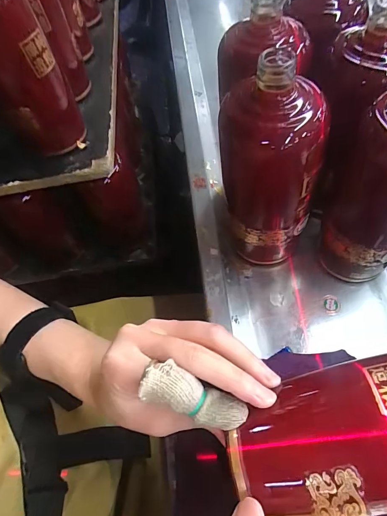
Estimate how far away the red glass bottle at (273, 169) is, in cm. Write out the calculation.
Edges: (271, 47), (270, 265)
Actual size: about 19.0 cm
Size in the image = sqrt((271 - 270)^2 + (265 - 47)^2) = 218 px
Focal length: about 330 px
Distance = focal length * actual size / size in the image = 330 * 19.0 / 218 = 28.8 cm
